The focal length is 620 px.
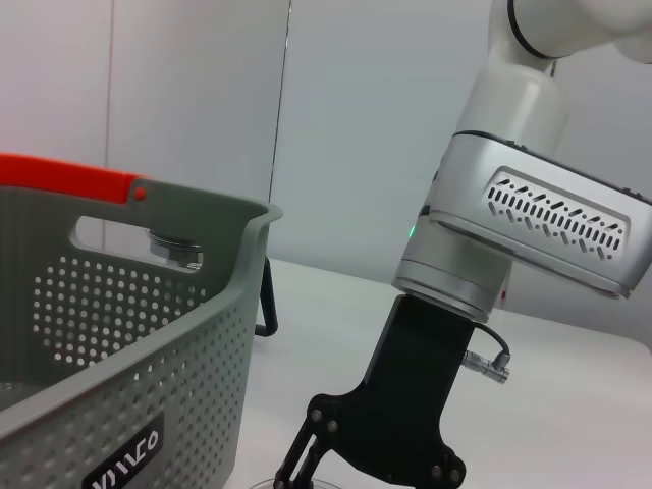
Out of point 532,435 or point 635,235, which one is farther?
point 532,435

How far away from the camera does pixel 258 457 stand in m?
0.465

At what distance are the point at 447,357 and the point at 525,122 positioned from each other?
0.130 metres

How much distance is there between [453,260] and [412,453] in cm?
10.9

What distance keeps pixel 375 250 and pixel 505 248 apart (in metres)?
0.681

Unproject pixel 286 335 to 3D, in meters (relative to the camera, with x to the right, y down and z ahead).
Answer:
(-0.037, 0.098, 0.697)

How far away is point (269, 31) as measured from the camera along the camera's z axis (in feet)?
2.868

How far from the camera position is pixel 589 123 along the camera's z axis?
86.6 cm

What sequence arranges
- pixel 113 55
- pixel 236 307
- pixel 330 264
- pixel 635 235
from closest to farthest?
pixel 635 235, pixel 236 307, pixel 113 55, pixel 330 264

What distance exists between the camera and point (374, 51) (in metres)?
0.910

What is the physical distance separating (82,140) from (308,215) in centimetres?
46.1

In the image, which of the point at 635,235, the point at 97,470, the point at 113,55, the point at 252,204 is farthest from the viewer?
the point at 113,55

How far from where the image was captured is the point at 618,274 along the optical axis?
0.960 feet

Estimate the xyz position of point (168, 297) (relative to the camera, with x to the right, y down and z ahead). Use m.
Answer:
(-0.114, 0.037, 0.469)

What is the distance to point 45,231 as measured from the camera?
0.481 metres

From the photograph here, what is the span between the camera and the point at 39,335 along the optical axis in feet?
1.633

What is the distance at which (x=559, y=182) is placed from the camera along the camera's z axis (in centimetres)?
29.7

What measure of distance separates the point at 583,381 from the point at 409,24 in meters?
0.533

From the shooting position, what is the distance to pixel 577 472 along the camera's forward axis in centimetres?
50.2

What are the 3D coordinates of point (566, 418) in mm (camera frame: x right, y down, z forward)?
(234, 161, 592)

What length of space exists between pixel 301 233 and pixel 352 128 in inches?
7.43

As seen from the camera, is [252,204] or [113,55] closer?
[252,204]

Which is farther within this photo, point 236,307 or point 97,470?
point 236,307
